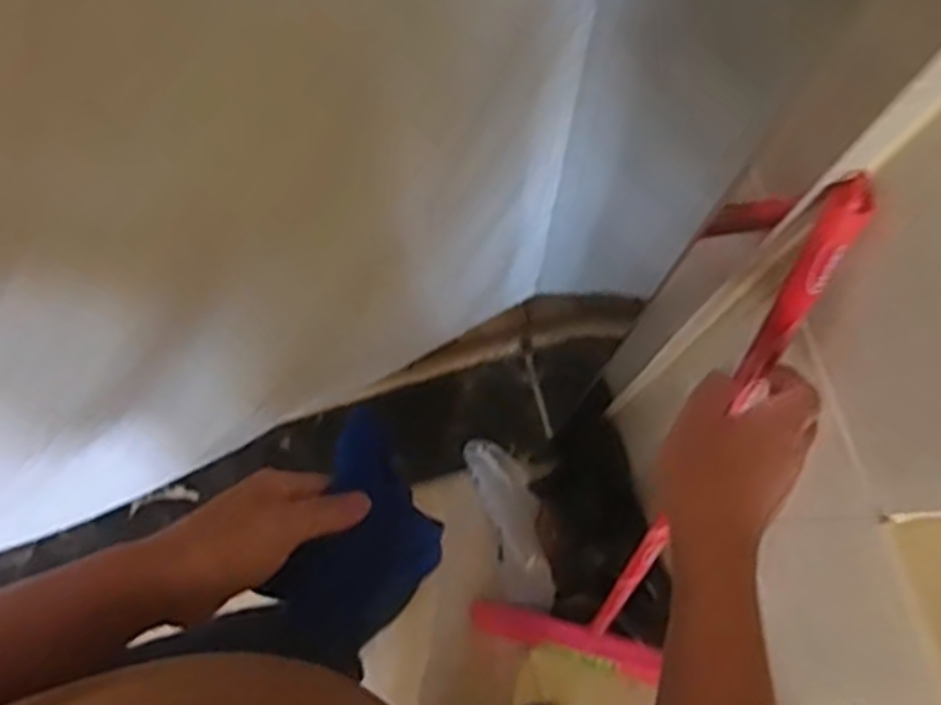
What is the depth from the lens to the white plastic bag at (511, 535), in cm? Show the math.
Opposite edges: (490, 441), (541, 610)
Physical span across the line of sight ≈ 28.2 cm
Apparent span = sqrt((541 - 490)^2 + (610 - 441)^2) = 177 px
Focal length ≈ 860 px
Depth = focal length * physical span / apparent span = 860 * 28.2 / 177 = 137.0 cm
